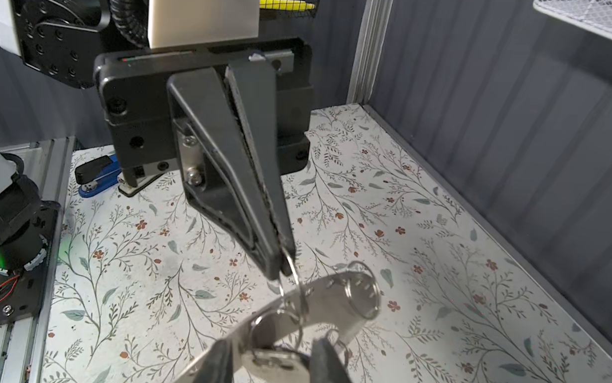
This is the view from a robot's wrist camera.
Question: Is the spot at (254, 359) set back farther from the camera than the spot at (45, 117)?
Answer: no

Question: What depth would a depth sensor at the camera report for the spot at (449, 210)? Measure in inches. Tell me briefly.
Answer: Approximately 26.3 in.

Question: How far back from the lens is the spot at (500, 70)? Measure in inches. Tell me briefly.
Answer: Roughly 23.3 in.

